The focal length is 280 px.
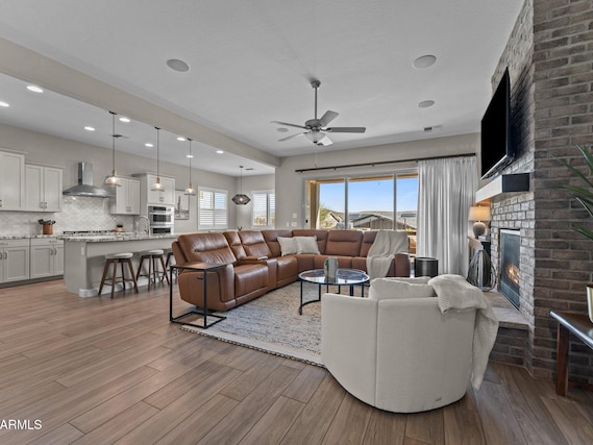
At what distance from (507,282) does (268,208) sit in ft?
26.2

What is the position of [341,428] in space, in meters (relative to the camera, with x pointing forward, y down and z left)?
(1.54, 1.13, -0.25)

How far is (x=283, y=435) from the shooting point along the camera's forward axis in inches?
59.3

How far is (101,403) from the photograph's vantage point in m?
1.77

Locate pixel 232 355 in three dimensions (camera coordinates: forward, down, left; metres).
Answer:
(2.39, 1.13, 0.54)

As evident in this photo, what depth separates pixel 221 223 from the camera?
993 cm

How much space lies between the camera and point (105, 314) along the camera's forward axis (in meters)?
3.43

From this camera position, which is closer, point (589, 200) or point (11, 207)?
point (589, 200)

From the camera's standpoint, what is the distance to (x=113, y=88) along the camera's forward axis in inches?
142

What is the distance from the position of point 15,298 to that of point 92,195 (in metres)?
2.44

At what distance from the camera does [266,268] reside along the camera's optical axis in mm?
4210

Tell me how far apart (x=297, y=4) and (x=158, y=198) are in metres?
6.27

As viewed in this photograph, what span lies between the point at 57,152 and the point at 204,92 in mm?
4018

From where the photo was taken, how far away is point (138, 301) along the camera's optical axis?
3970 millimetres

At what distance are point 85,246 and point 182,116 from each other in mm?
2506

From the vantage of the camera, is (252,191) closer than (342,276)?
No

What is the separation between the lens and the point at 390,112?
4488mm

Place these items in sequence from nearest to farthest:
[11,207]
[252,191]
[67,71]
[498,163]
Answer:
[498,163], [67,71], [11,207], [252,191]

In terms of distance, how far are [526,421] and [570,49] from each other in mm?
2492

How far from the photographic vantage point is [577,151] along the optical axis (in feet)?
6.43

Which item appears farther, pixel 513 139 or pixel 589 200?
pixel 513 139

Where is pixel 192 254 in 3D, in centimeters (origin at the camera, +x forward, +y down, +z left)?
(374, 43, 138)

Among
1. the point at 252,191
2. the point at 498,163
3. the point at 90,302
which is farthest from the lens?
the point at 252,191
